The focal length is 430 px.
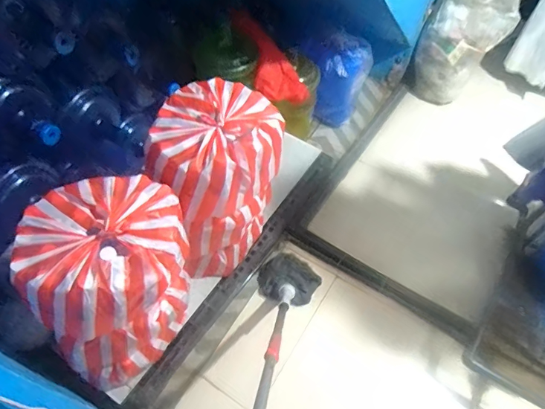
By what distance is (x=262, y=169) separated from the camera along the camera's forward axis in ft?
3.539

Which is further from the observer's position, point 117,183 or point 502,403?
point 502,403

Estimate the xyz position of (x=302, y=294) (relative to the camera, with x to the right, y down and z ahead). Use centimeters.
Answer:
(11.3, 33.5, 158.4)

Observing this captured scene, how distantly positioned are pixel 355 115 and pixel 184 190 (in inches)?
53.77

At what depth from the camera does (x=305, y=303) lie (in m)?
1.583

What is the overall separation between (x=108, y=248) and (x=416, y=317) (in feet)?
3.894

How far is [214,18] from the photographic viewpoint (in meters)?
1.477

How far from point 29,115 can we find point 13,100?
62 mm

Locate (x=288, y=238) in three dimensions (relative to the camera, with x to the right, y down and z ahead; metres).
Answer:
(0.062, 0.135, 1.703)

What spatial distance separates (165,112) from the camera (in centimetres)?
106.0

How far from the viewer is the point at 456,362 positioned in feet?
4.871

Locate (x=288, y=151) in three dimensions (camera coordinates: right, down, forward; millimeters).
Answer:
(61, -209, 1673)

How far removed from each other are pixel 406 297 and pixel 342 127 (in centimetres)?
90.7

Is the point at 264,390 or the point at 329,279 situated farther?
the point at 329,279

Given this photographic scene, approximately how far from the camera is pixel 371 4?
64.08 inches

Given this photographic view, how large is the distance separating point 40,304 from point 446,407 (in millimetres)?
1330

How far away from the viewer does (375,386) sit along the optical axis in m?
1.572

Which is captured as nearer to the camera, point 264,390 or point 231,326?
point 264,390

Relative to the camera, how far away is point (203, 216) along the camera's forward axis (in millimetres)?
1108

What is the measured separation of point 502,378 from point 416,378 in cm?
27.4

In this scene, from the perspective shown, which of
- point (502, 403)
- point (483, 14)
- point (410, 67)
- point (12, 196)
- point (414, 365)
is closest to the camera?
point (12, 196)

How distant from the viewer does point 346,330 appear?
164.7cm

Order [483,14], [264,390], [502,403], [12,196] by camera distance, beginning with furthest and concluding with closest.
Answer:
[483,14]
[502,403]
[12,196]
[264,390]
